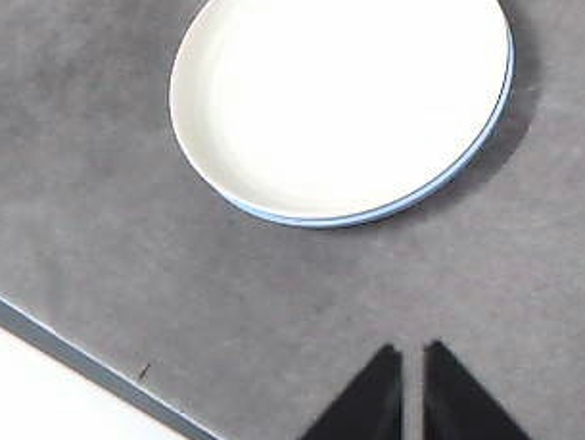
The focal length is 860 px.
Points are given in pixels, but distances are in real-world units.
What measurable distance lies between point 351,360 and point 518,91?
180 millimetres

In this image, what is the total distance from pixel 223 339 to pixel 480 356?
141 millimetres

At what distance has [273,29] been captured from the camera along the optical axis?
0.555 meters

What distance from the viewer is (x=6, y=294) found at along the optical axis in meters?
0.545

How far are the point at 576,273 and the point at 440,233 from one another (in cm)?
7.6

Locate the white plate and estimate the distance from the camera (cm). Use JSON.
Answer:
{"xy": [340, 73], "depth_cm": 52.3}

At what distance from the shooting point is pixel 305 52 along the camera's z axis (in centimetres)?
54.0

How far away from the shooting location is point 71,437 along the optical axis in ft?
1.582

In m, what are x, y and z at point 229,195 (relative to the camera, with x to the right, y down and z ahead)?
(-0.034, -0.014, 0.484)

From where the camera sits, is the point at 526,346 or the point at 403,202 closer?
the point at 526,346

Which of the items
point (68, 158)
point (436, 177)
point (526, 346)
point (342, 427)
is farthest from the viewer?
point (68, 158)

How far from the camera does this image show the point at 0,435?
49.8 cm

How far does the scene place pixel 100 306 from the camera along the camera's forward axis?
518mm

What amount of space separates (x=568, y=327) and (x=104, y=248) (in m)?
0.278

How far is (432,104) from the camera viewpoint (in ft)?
1.589

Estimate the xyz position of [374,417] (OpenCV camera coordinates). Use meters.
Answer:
(0.009, 0.022, 0.099)

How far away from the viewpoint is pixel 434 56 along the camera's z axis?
0.500 metres

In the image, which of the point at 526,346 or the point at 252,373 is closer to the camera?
the point at 526,346
